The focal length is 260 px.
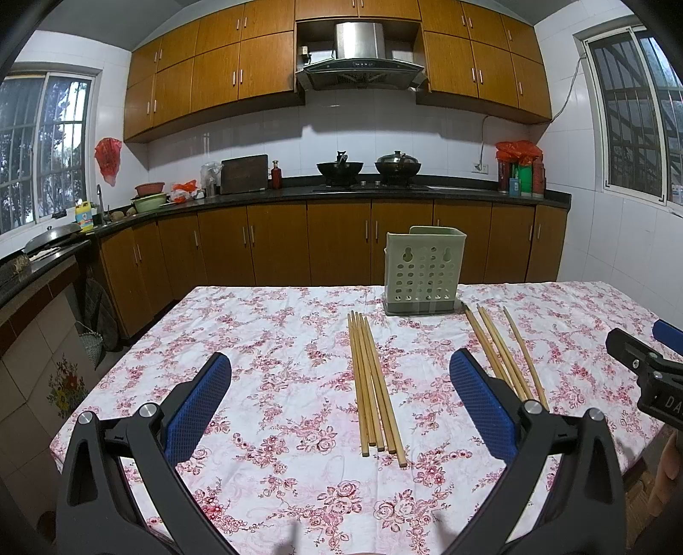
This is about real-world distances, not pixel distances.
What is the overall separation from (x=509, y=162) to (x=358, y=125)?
1291 mm

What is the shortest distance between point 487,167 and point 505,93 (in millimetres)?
709

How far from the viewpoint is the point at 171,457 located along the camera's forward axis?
0.056m

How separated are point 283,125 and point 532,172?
2.090 m

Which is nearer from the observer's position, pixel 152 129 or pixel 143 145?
pixel 152 129

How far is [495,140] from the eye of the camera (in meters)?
1.782

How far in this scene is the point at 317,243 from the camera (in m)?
1.602

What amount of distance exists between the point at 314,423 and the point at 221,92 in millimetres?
2067

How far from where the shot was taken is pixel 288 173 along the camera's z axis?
1.979 m

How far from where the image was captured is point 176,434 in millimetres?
62

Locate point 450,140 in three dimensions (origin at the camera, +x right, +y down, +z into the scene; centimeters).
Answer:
(90.8, -112.4, 182.6)

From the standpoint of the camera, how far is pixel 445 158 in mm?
1883

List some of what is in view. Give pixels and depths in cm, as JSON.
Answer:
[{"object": "floral tablecloth", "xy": [272, 324], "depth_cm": 43.5}]

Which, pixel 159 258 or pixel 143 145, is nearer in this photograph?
pixel 159 258

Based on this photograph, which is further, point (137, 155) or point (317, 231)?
point (137, 155)

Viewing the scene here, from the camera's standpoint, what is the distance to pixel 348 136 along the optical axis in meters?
1.867

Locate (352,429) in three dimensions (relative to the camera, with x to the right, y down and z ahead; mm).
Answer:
(12, 156, 238)

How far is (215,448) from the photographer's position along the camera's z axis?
0.203 metres
